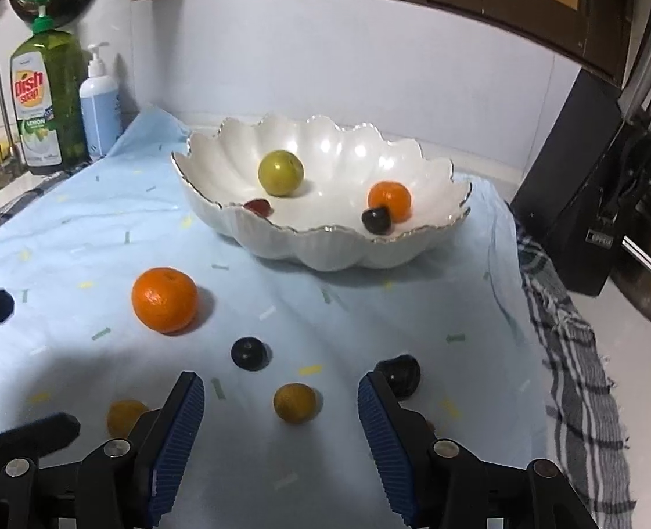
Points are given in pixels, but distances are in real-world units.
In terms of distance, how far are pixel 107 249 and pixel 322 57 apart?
344 mm

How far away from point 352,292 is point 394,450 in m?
0.193

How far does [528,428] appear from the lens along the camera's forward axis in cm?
18.1

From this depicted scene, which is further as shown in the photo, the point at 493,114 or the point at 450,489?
the point at 493,114

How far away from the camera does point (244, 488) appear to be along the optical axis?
147 mm

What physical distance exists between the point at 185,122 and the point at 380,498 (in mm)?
517

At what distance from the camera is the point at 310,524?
0.138m

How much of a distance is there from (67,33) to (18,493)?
0.573 m

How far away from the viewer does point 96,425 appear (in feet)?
0.504

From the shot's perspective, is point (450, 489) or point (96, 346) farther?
point (96, 346)

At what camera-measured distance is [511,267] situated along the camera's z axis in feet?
1.116

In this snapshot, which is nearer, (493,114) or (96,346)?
(96,346)

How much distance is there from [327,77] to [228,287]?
0.317m

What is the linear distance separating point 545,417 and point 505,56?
42.0cm

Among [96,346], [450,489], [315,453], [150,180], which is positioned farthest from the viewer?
[150,180]

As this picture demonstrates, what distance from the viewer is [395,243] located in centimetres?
23.9

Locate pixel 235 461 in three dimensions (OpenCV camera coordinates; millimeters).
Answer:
(-44, 100, 158)

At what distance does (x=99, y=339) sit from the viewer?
0.660ft

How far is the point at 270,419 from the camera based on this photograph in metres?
0.182

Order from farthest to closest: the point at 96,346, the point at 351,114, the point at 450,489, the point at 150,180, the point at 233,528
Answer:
the point at 351,114 > the point at 150,180 > the point at 96,346 > the point at 233,528 > the point at 450,489

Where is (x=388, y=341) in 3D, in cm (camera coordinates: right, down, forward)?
(4.4, 5.2, 23.9)

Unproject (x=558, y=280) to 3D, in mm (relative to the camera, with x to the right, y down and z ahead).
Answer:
(247, 13, 320)

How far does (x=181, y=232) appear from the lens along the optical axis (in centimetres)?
31.1
